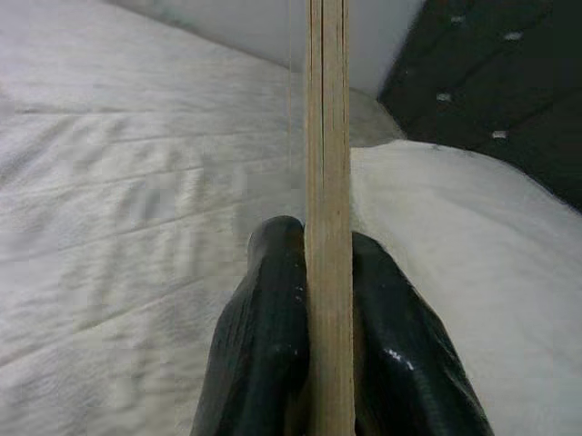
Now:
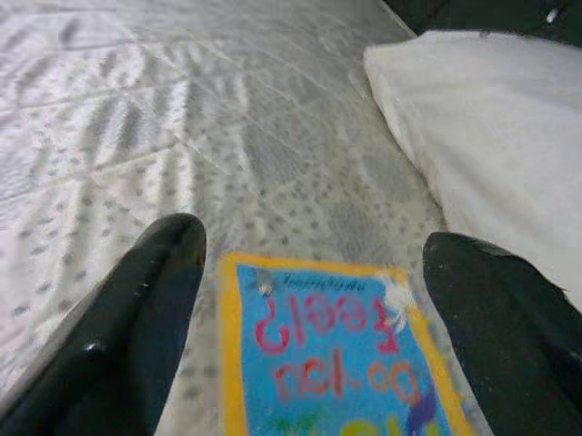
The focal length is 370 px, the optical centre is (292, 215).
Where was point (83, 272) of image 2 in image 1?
[103, 303]
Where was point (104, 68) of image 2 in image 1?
[138, 158]
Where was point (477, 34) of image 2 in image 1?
[431, 146]
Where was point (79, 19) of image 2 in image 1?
[126, 118]
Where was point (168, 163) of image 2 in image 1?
[173, 232]
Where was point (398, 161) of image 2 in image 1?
hidden
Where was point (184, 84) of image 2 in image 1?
[195, 171]
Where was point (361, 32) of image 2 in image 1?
[354, 129]
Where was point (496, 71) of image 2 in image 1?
[434, 179]
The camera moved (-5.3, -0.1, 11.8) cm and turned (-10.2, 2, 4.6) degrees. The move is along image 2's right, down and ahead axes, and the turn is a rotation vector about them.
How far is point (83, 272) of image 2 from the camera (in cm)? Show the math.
In image 1: (103, 303)
Lens distortion: small
Without the rotation = (103, 303) rotated by (10.2, -2, -4.6) degrees = (97, 252)
Disparity in y = 252 - 272 = -20 px
Pixels from centre = 252 - 215 = 37 px
Depth = (focal length * move down - pixels from centre * move ahead) / disparity = (370 * (-0.1) - 37 * 11.8) / (-20) = (-37 - 436.6) / (-20) = -473.6 / (-20) = 23.7 cm
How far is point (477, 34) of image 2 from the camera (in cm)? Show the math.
In image 1: (431, 146)
Lens distortion: small
Without the rotation = (431, 146) rotated by (10.2, -2, -4.6) degrees = (415, 65)
Disparity in x = 415 - 477 = -62 px
Pixels from centre = 415 - 292 = 123 px
Depth = (focal length * move right - pixels from centre * move ahead) / disparity = (370 * (-5.3) - 123 * 11.8) / (-62) = (-1961 - 1451.4) / (-62) = -3412.4 / (-62) = 55.0 cm
